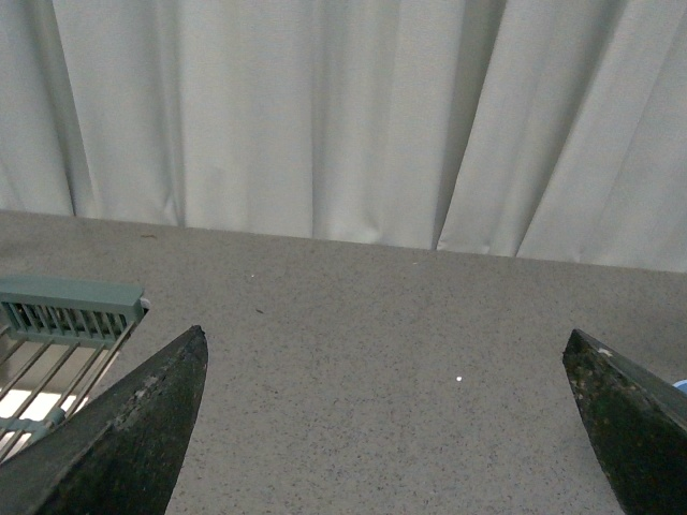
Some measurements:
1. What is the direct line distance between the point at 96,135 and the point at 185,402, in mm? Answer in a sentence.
The real-world distance between the point at 96,135 and the point at 185,402 is approximately 652 mm.
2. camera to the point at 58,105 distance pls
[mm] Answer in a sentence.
The depth at the point at 58,105 is 620 mm.
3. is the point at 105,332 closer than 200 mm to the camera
nope
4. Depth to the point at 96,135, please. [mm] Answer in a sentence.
The point at 96,135 has a depth from the camera of 612 mm.
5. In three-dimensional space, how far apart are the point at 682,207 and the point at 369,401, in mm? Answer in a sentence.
The point at 369,401 lies at a distance from the point at 682,207 of about 532 mm.
